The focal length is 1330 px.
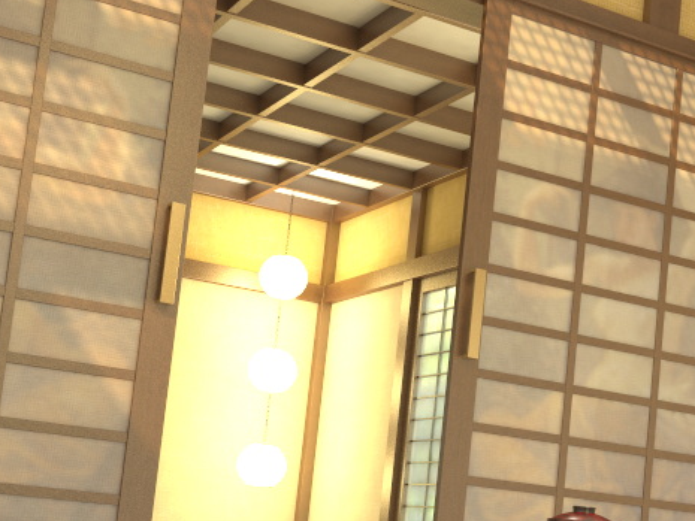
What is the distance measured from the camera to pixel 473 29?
21.7 ft

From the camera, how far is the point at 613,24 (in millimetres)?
4880

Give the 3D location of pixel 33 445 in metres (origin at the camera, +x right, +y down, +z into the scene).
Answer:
(-0.87, 0.52, 3.76)

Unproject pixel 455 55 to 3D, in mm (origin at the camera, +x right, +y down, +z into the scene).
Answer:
(595, -1117, 7372)

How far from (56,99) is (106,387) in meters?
0.83

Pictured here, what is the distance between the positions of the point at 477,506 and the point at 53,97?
183 cm

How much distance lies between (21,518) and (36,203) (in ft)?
2.90

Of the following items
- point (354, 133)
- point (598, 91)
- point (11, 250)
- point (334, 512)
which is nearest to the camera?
point (11, 250)

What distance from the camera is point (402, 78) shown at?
308 inches

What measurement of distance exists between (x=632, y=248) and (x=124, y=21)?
1919 millimetres

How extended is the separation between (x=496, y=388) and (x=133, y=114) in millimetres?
1462

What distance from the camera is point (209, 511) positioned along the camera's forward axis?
10.2 metres

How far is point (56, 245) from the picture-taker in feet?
12.7

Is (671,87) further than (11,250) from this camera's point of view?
Yes

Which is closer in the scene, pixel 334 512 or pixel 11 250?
pixel 11 250

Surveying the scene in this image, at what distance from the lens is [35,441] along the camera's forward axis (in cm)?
376

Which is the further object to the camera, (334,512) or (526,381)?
(334,512)

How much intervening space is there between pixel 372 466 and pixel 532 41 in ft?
17.6

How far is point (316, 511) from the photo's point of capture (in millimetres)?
10297

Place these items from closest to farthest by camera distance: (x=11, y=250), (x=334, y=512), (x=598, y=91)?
(x=11, y=250) → (x=598, y=91) → (x=334, y=512)

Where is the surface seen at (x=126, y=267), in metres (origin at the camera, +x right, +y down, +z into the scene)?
(-0.64, 0.03, 3.95)

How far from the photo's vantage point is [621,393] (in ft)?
15.2

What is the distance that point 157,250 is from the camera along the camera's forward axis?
398cm
